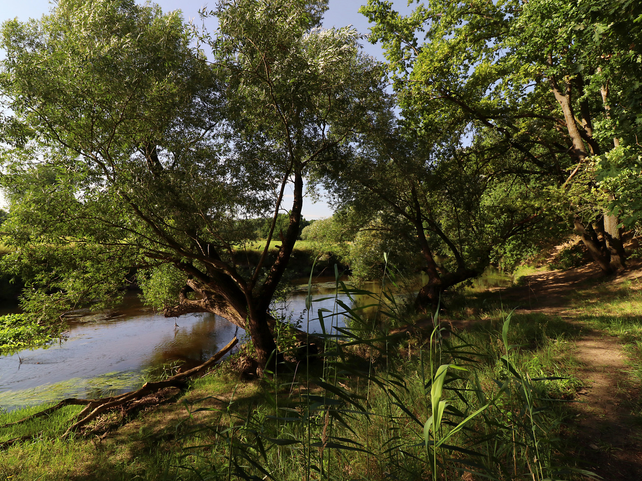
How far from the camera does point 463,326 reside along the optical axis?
305 inches

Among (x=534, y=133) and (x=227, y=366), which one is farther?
(x=534, y=133)

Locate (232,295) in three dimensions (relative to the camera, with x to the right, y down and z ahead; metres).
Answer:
(-2.50, 1.56, 8.31)

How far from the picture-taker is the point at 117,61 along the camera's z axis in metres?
5.35

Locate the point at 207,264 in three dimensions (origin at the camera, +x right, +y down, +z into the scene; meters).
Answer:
(-2.95, 0.62, 7.66)

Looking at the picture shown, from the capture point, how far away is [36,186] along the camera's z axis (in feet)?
17.8

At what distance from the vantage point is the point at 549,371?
11.8 ft

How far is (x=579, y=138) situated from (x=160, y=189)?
12.9 m

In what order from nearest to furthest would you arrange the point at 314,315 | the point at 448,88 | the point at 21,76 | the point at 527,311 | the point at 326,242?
the point at 21,76
the point at 527,311
the point at 448,88
the point at 326,242
the point at 314,315

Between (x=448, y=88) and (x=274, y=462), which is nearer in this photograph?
(x=274, y=462)

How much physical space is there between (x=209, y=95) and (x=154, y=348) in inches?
370

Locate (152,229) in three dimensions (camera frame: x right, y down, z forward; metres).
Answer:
(-3.99, -0.27, 7.01)

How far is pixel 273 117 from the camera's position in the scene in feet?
22.0

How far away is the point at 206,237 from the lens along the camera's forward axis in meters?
7.50

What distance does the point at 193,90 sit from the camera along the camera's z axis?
287 inches

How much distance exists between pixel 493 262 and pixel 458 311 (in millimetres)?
3428

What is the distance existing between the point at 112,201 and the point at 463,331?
810 cm

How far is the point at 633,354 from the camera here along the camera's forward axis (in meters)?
3.81

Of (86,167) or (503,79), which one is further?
(503,79)

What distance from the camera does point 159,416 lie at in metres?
6.17

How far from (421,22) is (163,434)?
47.0ft

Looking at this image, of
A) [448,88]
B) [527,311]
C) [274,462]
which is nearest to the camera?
[274,462]

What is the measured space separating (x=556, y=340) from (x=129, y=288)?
82.7 ft
